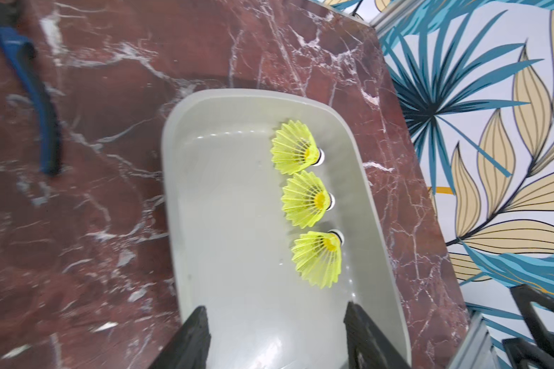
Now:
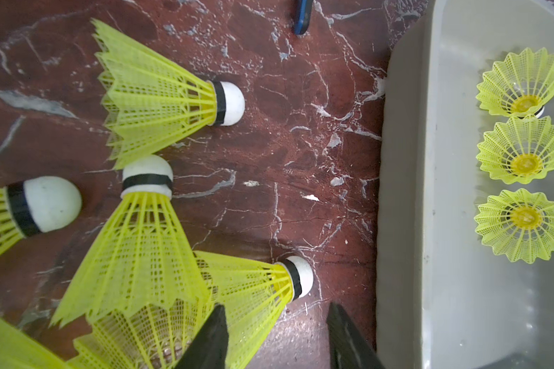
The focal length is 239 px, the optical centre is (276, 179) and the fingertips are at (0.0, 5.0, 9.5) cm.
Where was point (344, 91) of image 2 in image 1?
[128, 205]
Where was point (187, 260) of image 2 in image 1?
out of view
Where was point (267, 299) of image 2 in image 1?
out of view
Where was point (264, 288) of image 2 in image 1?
out of view
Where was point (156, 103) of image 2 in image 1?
out of view
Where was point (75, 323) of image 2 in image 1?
out of view
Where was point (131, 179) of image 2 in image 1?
out of view
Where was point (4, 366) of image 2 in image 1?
out of view
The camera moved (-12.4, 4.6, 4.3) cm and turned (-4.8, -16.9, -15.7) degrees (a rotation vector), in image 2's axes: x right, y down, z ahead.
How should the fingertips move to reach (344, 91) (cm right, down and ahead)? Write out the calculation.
Same point in image 1: (128, 205)
Lens distortion: small
Corrected for the turn = (128, 205) rotated by (4.8, 16.9, 15.7) degrees = (213, 156)
Parallax in x = 213 - 344 = -131 px
Pixels from centre = 213 - 276 = -63 px
Depth = (focal length * move right - pixels from centre * move ahead) / parallax = (239 * (-12.4) - (-63) * 4.3) / (-131) = (-2963.6 - (-270.9)) / (-131) = -2692.7 / (-131) = 20.6 cm
Right of the camera ≈ 5.8 cm
Down from the camera ≈ -7.1 cm
From the fingertips = (right, down, depth) - fingertips = (5.8, -7.1, 20.6) - (0.0, 5.0, 9.5) = (5.8, -12.1, 11.1) cm
Between the fingers? no
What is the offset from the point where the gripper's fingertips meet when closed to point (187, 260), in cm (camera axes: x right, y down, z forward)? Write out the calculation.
Same point in image 1: out of view, so can't triangulate
Depth by eye ≈ 11.4 cm
Right of the camera ≈ -4.3 cm
Down from the camera ≈ 3.6 cm
From the fingertips = (right, down, depth) - fingertips = (-4.3, 3.6, 11.4) - (0.0, 5.0, 9.5) = (-4.3, -1.4, 1.9) cm
Between the fingers? no
